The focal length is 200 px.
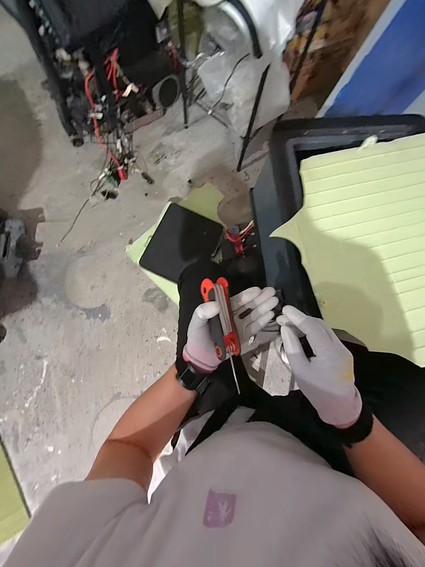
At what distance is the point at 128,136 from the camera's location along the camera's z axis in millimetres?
1013

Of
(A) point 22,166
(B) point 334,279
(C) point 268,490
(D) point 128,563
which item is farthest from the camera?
(A) point 22,166

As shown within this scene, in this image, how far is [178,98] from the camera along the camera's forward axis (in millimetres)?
1040

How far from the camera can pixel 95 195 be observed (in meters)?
0.964

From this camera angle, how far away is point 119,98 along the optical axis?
0.879 meters

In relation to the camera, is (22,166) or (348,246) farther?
(22,166)

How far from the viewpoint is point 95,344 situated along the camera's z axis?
88.1 cm

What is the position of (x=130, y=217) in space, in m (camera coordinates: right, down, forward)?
(-0.411, -0.327, 0.979)

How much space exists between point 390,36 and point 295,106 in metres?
0.418

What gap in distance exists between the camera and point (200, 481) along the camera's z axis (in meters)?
0.201

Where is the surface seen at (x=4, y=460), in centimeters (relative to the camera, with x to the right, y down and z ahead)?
(-84.1, 71.7, 79.5)

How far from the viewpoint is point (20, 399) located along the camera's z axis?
32.51 inches

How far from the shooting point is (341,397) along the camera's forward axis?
0.764 feet

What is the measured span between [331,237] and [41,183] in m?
1.321

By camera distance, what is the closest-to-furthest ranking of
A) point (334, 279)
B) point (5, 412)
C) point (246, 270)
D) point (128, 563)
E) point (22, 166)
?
point (128, 563) < point (334, 279) < point (246, 270) < point (5, 412) < point (22, 166)

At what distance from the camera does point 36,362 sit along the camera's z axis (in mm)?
853

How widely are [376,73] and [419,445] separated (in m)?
1.518

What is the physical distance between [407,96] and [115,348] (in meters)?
1.659

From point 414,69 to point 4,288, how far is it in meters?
1.913

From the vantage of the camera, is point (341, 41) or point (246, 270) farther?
point (341, 41)

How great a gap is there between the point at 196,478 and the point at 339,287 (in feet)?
1.082

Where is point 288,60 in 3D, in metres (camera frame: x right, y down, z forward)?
(0.354, -1.040, 0.916)

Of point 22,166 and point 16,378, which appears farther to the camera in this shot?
point 22,166
